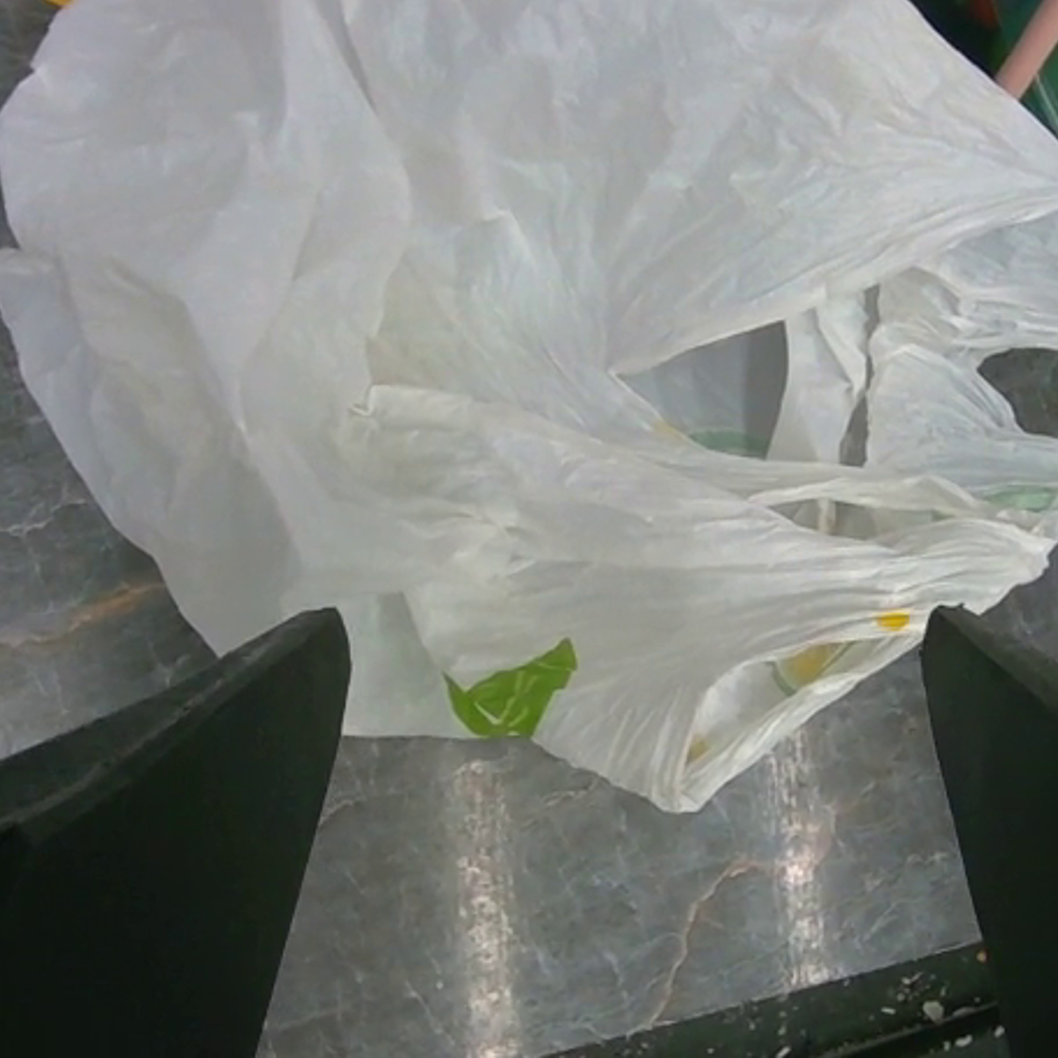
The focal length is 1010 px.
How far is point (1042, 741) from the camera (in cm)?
10.4
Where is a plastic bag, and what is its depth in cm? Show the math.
Pixel: (448, 198)
Edges: (138, 543), (974, 70)
Size in the image = √((974 - 138)² + (543 - 70)²) = 961 px
Actual size ≈ 26.5 cm
Distance = focal length × actual size / size in the image = 1010 × 26.5 / 961 = 27.9 cm
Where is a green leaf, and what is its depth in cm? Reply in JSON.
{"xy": [504, 704], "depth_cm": 28.0}
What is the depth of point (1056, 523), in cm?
35.3
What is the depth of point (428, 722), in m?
0.314
